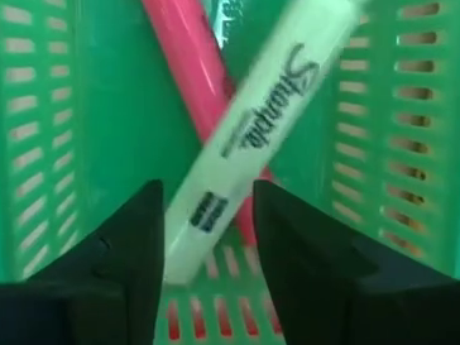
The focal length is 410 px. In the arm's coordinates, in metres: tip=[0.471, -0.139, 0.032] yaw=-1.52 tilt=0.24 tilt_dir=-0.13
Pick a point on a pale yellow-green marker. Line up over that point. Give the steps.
Pale yellow-green marker: at (269, 109)
Where the gripper would land: (209, 193)
Gap right in the picture ≈ 0.013 m
Gap up in the picture ≈ 0.022 m
Picture right, in the arm's axes = (cos(yaw), sin(yaw)) = (cos(-1.52), sin(-1.52)) = (0.051, -0.999)
Picture up, in the arm's axes = (-sin(yaw), cos(yaw)) = (0.999, 0.051)
Move = gap right × picture right + gap up × picture up = 0.013 × (0.051, -0.999) + 0.022 × (0.999, 0.051) = (0.023, -0.012) m
Goal = tip + move = (0.471, -0.139) + (0.023, -0.012) = (0.494, -0.151) m
Length of the move = √(0.023² + (-0.012)²) = 0.026 m
Lined up before moving (within 0.02 m)? 0.026 ≥ 0.02, so no
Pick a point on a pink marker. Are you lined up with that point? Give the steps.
Pink marker: at (168, 9)
Where the gripper would land: (209, 193)
Gap right in the picture ≈ -0.010 m
Gap up in the picture ≈ 0.051 m
Picture right, in the arm's axes = (cos(yaw), sin(yaw)) = (cos(-1.52), sin(-1.52)) = (0.051, -0.999)
Picture up, in the arm's axes = (-sin(yaw), cos(yaw)) = (0.999, 0.051)
Move = gap right × picture right + gap up × picture up = -0.010 × (0.051, -0.999) + 0.051 × (0.999, 0.051) = (0.050, 0.013) m
Goal = tip + move = (0.471, -0.139) + (0.050, 0.013) = (0.521, -0.126) m
Length of the move = √(0.050² + 0.013²) = 0.052 m
Lined up (within 0.02 m)? 0.052 ≥ 0.02, so no
